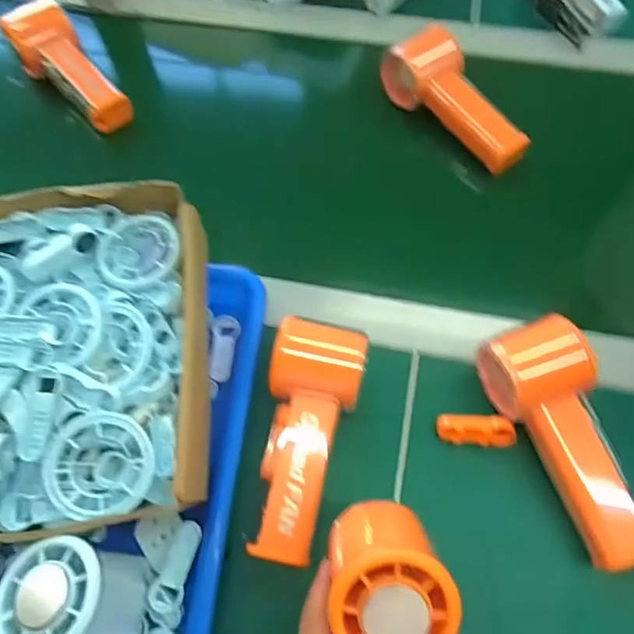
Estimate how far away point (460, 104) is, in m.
0.447
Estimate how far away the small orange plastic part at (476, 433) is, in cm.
35.6
